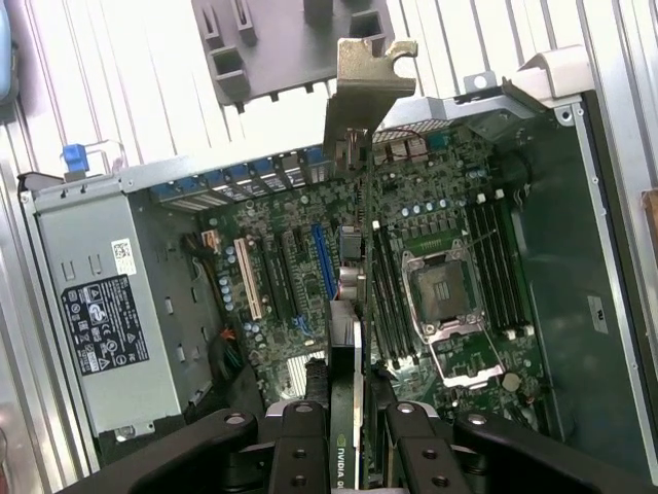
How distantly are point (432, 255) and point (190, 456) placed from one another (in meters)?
0.373

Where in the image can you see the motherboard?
(299, 298)

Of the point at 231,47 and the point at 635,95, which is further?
the point at 635,95

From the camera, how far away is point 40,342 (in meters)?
0.452

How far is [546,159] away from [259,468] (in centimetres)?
33.9

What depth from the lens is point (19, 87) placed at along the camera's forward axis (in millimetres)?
451

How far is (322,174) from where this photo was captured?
381 millimetres

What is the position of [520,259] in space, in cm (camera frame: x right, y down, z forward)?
(20.9, 0.9, 43.7)

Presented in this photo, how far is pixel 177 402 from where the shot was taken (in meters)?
0.291

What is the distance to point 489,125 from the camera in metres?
0.347

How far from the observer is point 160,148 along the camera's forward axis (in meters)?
0.452

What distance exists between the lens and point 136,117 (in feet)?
1.484

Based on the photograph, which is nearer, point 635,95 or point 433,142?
point 433,142

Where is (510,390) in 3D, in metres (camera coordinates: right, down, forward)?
(0.197, 0.150, 0.435)

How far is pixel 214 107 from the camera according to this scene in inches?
17.80

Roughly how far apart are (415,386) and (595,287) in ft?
0.680

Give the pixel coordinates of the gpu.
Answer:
[362, 258]

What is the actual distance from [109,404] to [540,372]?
41.9 cm

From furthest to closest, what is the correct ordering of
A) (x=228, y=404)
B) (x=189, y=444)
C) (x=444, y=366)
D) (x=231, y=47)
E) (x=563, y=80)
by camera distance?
1. (x=444, y=366)
2. (x=231, y=47)
3. (x=228, y=404)
4. (x=563, y=80)
5. (x=189, y=444)
